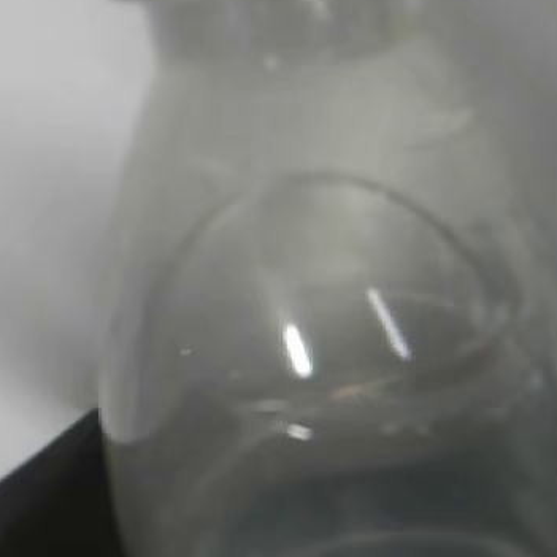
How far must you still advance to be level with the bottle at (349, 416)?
0.3 inches.
